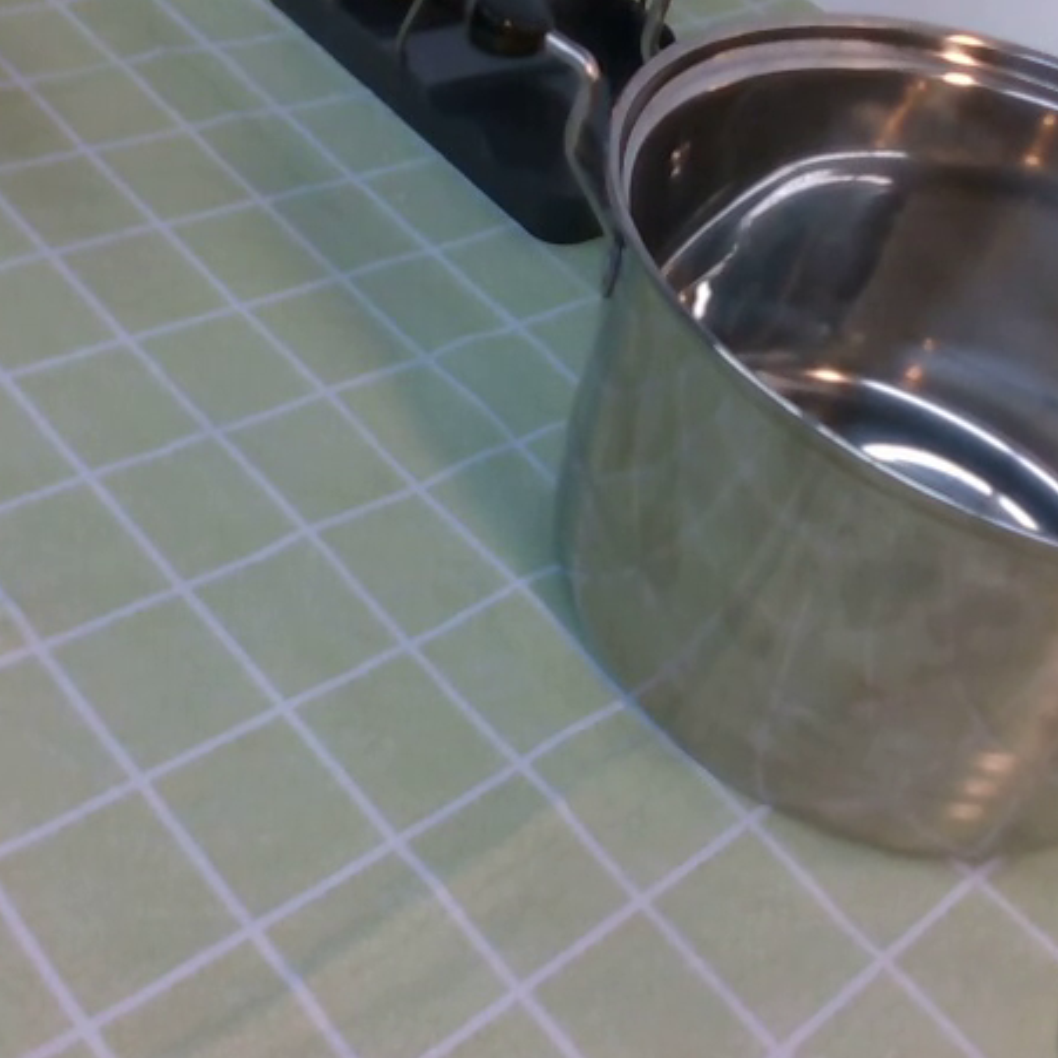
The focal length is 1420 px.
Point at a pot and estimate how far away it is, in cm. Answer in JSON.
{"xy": [967, 482], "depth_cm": 49.6}
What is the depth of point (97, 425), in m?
0.418
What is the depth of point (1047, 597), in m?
0.298
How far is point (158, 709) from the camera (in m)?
0.359
